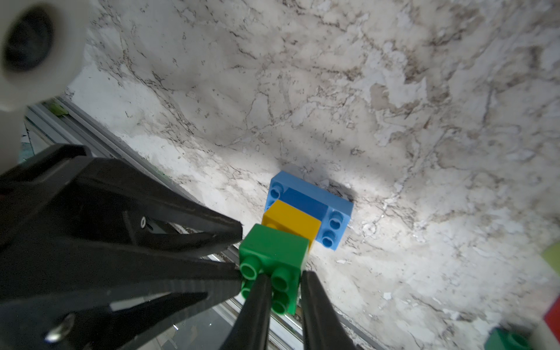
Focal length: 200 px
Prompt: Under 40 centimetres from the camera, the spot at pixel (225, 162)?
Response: Yes

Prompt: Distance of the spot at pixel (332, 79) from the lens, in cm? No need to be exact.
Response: Approx. 13 centimetres

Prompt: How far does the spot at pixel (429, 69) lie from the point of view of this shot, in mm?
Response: Approx. 109 millimetres

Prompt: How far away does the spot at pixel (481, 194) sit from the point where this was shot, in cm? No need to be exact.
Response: Approx. 12 centimetres

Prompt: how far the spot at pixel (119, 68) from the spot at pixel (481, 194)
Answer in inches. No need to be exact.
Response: Approx. 13 inches

